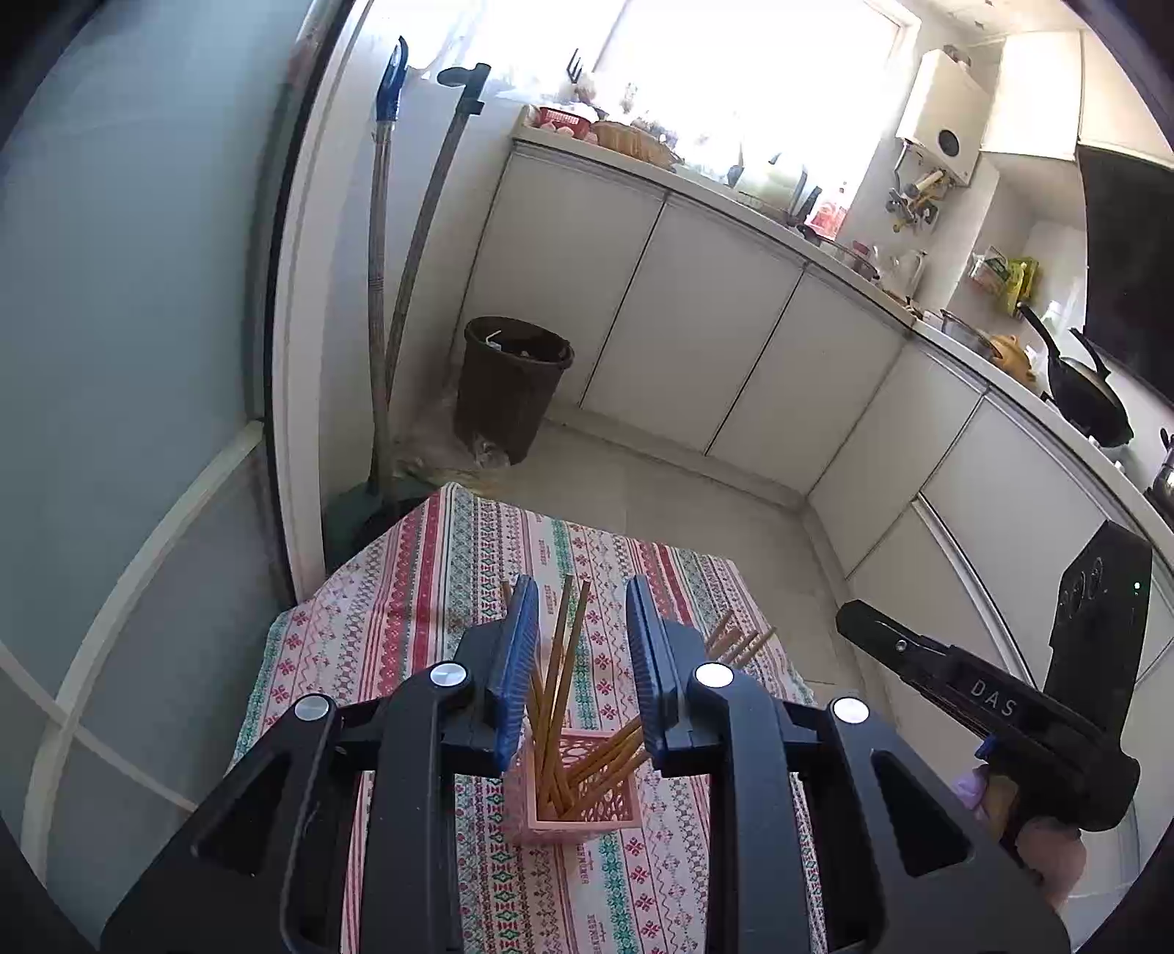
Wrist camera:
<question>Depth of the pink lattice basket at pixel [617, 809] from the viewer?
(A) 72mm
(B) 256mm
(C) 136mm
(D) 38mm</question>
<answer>B</answer>
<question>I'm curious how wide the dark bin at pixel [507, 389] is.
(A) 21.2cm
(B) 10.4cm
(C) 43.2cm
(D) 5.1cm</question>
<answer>A</answer>
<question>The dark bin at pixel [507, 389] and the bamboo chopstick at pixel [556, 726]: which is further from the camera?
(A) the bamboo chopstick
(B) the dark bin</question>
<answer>B</answer>
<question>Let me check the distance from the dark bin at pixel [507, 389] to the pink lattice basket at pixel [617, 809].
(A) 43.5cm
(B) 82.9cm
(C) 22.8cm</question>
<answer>B</answer>
